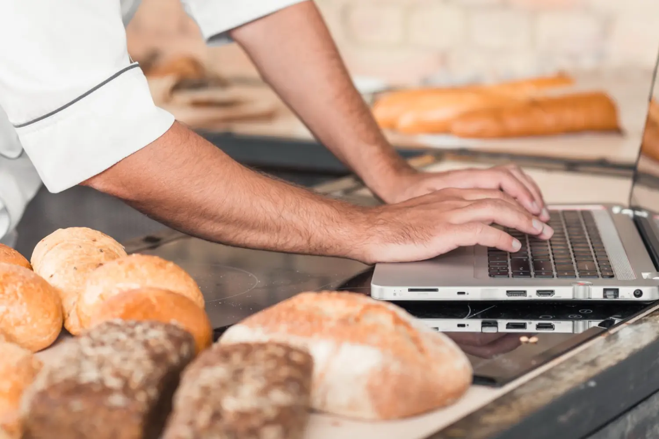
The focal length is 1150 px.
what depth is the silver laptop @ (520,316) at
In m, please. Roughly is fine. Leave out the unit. 0.99
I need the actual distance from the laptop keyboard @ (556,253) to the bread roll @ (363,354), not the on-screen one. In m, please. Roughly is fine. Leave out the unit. 0.34
